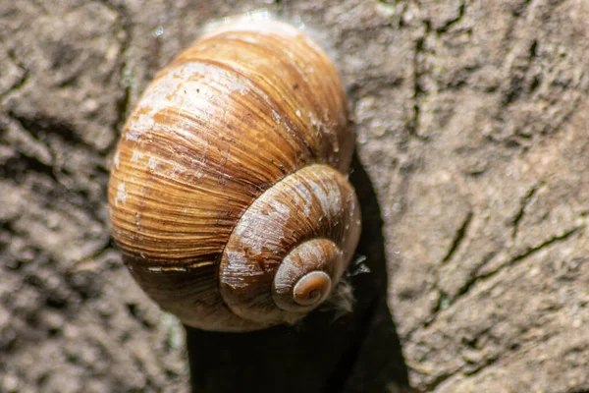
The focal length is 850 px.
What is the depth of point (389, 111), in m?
0.12
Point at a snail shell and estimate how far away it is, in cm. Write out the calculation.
Position in the image: (239, 181)
Opposite edges: (221, 328), (256, 22)
Apparent span = sqrt((256 - 221)^2 + (328 - 22)^2) = 308 px
Physical span ≈ 3.8 cm
Distance = focal length * physical span / apparent span = 850 * 3.8 / 308 = 10.5 cm
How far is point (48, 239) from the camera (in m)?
0.13
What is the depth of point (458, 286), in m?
0.12
